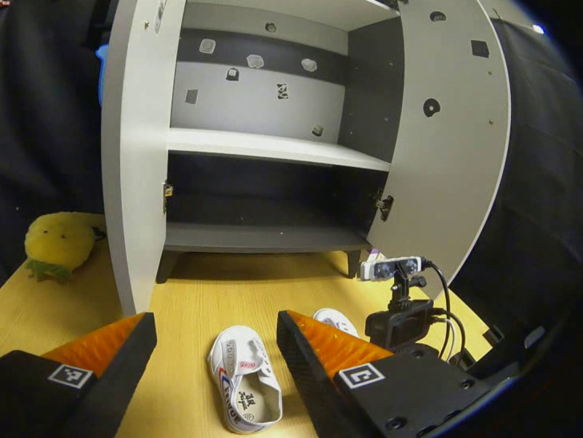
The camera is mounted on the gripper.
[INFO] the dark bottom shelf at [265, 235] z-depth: 520 millimeters
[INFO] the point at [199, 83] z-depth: 540 millimeters
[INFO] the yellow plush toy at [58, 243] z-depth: 348 millimeters
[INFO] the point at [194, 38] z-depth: 471 millimeters
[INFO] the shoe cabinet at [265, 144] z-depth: 453 millimeters
